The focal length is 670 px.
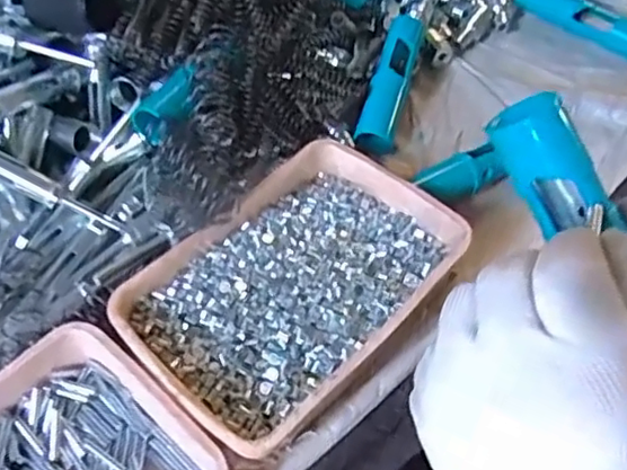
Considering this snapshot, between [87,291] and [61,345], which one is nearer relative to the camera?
[61,345]

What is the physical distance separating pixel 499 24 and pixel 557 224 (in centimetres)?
40.9

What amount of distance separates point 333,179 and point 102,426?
0.23 metres

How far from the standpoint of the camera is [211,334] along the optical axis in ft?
1.33

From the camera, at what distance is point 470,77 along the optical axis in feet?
1.91

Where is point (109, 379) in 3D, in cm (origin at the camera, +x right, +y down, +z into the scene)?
(-11.9, 8.4, 39.1)

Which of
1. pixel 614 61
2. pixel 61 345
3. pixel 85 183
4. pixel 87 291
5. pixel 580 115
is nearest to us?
pixel 61 345

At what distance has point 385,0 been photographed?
59.0cm

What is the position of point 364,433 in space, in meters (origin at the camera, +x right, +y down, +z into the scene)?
(0.030, 0.118, 0.400)

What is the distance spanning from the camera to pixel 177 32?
487 millimetres

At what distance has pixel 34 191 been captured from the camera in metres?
0.44

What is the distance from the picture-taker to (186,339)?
402 millimetres

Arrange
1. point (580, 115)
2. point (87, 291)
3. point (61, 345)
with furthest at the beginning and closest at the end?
point (580, 115)
point (87, 291)
point (61, 345)

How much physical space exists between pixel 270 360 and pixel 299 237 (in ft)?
0.29

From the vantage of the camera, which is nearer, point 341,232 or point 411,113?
point 341,232

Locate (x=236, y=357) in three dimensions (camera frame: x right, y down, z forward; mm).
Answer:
(-46, 73, 398)

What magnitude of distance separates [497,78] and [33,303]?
412mm

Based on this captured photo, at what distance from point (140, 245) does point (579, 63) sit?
40.9cm

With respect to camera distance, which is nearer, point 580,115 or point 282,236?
point 282,236

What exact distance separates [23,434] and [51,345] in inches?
2.00

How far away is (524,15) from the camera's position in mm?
631

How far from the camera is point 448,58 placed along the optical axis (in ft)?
1.93

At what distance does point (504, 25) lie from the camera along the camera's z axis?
0.61m
